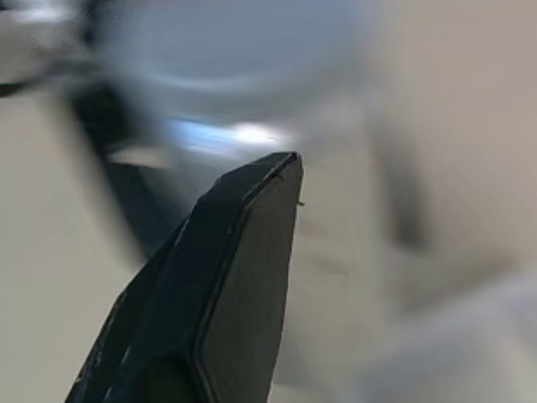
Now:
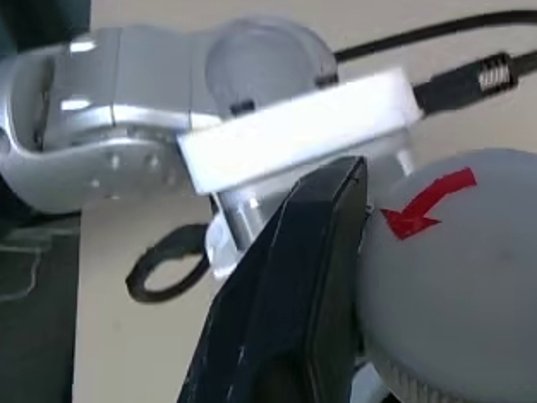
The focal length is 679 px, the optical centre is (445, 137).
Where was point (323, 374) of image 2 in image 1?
on the gripper
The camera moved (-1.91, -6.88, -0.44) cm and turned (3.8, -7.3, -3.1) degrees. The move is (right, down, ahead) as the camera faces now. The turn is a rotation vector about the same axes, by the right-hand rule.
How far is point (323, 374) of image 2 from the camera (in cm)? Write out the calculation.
Match in image 1: it moves with the camera, so can't triangulate
Estimated depth ≈ 8.1 cm
